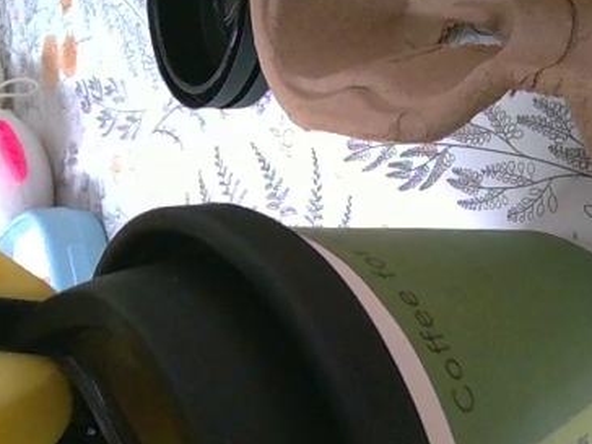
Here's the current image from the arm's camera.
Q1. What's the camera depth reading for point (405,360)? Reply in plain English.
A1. The depth is 7.8 centimetres.

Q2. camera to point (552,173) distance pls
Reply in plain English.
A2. I'd say 16.5 centimetres.

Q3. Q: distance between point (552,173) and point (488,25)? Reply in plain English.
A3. Close to 4.5 centimetres.

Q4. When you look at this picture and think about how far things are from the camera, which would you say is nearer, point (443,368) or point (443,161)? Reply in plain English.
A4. Pretty sure it's point (443,368).

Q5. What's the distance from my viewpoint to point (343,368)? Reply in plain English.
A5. Its depth is about 7.2 centimetres.

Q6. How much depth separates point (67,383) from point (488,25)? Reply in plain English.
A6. About 7.7 centimetres further away.

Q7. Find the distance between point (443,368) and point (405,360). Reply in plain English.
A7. Around 0.7 centimetres, point to point.

